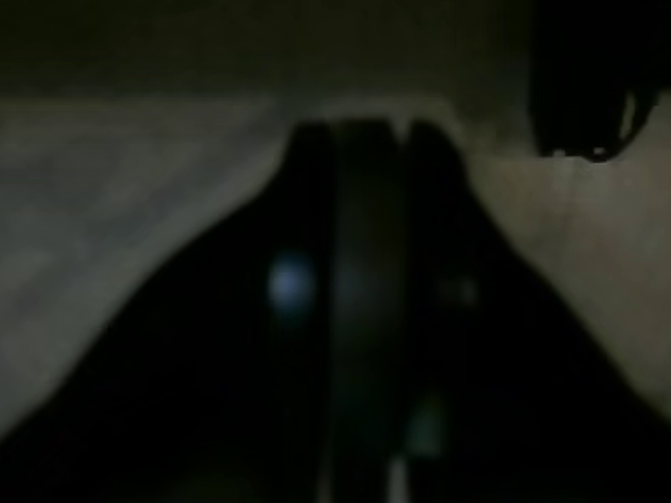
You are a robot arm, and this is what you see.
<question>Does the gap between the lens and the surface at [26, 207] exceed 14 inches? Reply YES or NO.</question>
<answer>YES.</answer>
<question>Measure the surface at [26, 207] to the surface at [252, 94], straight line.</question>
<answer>9.3 inches.</answer>
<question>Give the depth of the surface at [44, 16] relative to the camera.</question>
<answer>28.2 inches.</answer>
